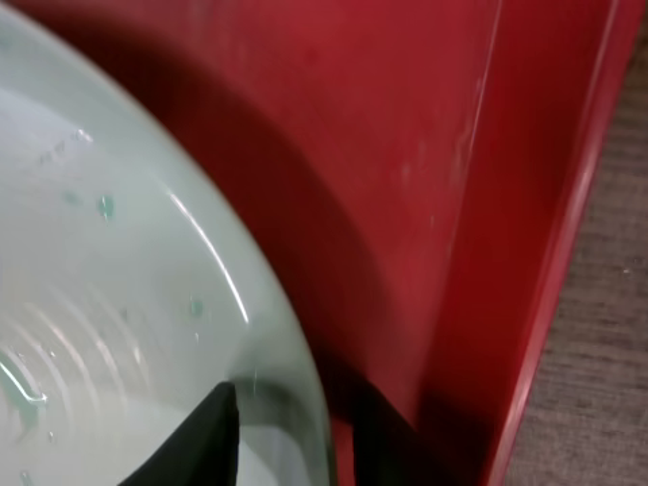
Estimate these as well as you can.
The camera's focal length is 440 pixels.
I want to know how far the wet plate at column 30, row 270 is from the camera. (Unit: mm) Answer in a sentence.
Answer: The camera is 90 millimetres from the wet plate at column 30, row 270.
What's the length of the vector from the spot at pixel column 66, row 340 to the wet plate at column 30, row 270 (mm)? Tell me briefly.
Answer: 17 millimetres or so.
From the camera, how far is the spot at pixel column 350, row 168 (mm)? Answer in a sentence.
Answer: It's about 86 millimetres away.
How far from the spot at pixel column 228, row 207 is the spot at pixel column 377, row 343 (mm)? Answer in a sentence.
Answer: The distance is about 43 millimetres.
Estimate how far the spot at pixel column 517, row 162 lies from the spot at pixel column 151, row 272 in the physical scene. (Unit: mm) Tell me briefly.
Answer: Somewhere around 74 millimetres.
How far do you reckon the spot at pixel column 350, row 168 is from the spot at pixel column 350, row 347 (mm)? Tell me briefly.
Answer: About 39 millimetres apart.
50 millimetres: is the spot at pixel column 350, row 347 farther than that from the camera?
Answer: yes
